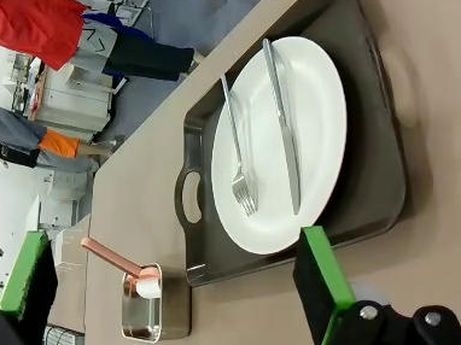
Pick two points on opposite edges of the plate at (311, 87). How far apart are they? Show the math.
Physical size ≈ 25.6 cm
Opposite edges: (255, 253), (302, 37)
Size in pixels = √((302 - 255)² + (253 - 37)²) = 221 px
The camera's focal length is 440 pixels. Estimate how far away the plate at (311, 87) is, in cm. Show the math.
Depth = focal length · physical size / size in pixels = 440 · 25.6 / 221 = 51.0 cm
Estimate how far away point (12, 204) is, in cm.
509.5
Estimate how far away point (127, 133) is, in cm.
440.9
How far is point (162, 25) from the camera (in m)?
3.875
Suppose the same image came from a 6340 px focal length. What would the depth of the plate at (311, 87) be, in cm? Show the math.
Depth = focal length · physical size / size in pixels = 6340 · 25.6 / 221 = 734.4 cm
